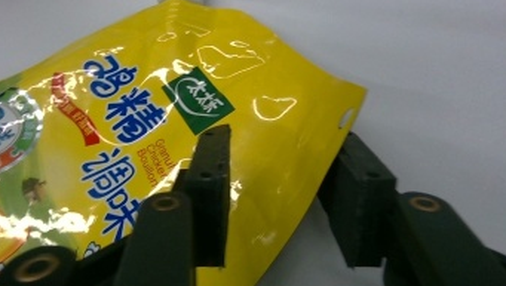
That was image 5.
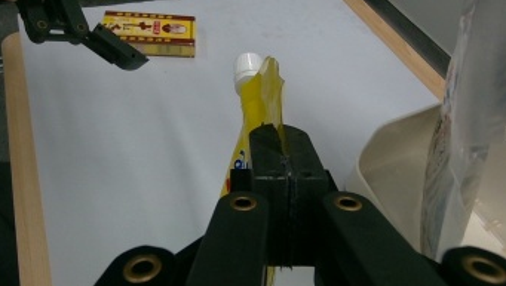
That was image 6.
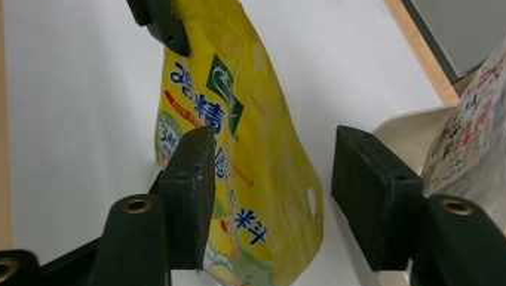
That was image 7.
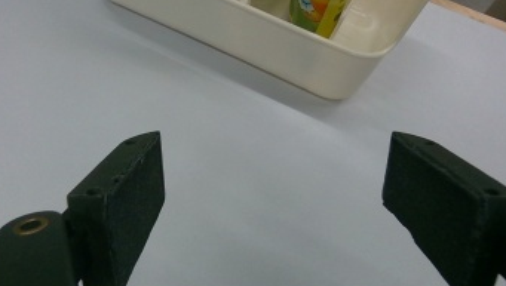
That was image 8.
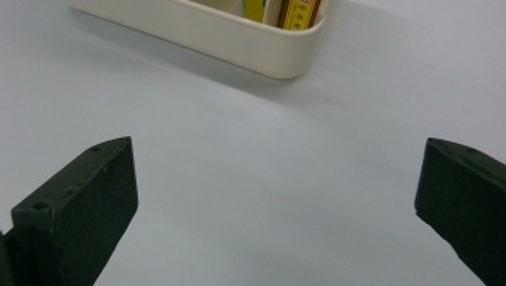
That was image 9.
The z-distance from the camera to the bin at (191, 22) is 8.1 inches.
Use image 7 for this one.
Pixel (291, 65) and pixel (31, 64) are 10.6 inches apart.
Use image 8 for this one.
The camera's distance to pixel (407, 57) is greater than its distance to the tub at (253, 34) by 3.0 inches.
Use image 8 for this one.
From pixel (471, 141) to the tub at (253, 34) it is 6.7 inches.
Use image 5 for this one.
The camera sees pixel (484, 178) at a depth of 4.5 inches.
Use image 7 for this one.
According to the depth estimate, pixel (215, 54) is 5.1 inches from the camera.
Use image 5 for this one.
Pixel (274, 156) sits 3.9 inches from the camera.
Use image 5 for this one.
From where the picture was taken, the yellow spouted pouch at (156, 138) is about 5.1 inches away.
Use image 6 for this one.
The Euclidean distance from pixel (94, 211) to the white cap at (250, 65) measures 8.4 inches.
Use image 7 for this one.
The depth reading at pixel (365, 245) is 3.3 inches.
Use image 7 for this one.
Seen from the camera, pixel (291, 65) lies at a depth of 15.1 inches.
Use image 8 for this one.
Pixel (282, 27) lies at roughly 7.2 inches from the camera.
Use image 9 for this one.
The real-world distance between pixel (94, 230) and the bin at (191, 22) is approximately 6.6 inches.
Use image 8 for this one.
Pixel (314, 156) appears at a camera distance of 7.7 inches.
